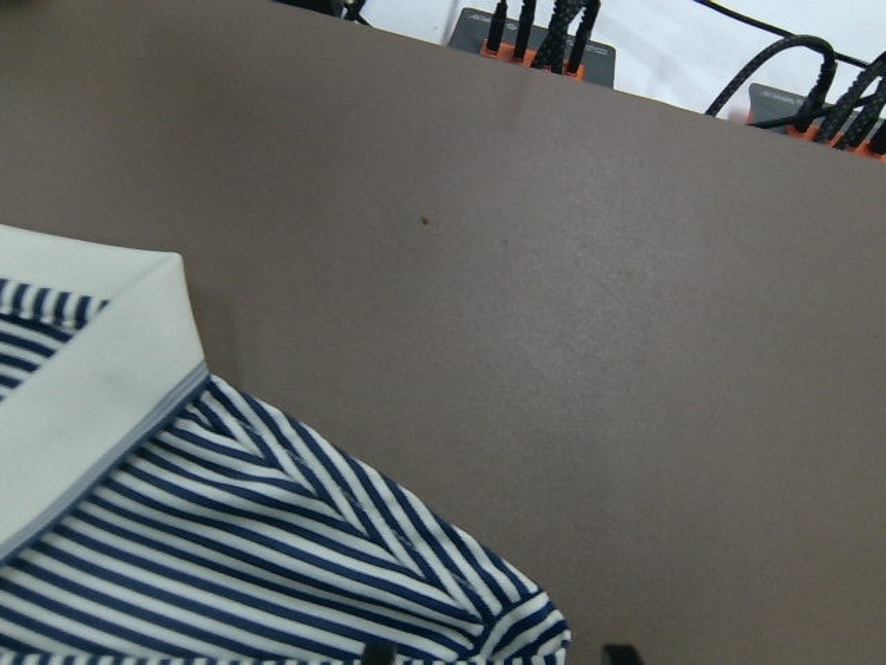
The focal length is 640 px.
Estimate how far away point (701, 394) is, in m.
0.223
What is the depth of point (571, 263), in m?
0.235
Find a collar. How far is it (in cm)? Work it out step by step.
Pixel: (112, 387)
Endpoints: (11, 394), (193, 394)
Size in the image = 193 - 11 = 182 px
True size ≈ 5.6 cm
Depth = focal length × true size / size in the image = 640 × 5.6 / 182 = 19.7 cm
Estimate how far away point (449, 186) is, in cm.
24.0
